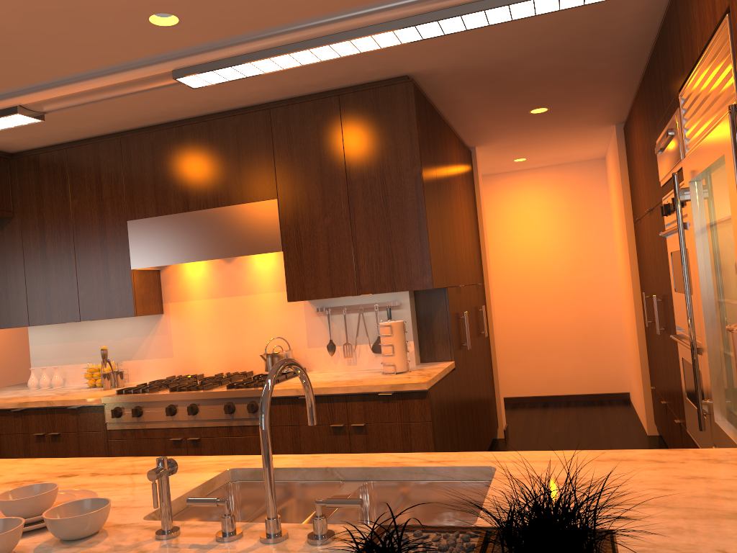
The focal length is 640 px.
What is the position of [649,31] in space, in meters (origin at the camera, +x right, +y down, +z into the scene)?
(1.45, -1.27, 3.30)

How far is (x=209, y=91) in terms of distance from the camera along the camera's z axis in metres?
3.58

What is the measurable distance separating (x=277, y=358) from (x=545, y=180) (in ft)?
14.2

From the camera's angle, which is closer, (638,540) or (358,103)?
(638,540)

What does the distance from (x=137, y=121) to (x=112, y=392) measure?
5.60 ft

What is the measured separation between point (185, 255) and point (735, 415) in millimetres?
3070

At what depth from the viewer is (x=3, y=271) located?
445cm

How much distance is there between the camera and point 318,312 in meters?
4.07

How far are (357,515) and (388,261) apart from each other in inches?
82.6

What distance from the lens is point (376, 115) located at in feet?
11.9

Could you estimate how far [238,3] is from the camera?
2.58 m

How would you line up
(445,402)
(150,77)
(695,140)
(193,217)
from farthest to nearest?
(193,217) → (445,402) → (695,140) → (150,77)

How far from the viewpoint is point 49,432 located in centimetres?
391

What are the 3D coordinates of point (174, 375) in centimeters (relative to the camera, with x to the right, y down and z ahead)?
(-133, 68, 437)

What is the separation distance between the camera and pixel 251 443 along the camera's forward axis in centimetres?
349

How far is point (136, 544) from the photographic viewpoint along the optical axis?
1.30 m

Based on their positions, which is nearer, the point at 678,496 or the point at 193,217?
the point at 678,496

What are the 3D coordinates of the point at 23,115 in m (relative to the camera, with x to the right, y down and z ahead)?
(-0.74, -0.34, 1.37)

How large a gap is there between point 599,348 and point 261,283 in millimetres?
4238

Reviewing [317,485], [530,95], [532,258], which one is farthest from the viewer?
[532,258]

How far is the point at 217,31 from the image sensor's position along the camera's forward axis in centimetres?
281

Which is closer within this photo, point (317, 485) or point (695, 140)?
point (317, 485)

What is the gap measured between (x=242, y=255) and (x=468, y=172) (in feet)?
7.51
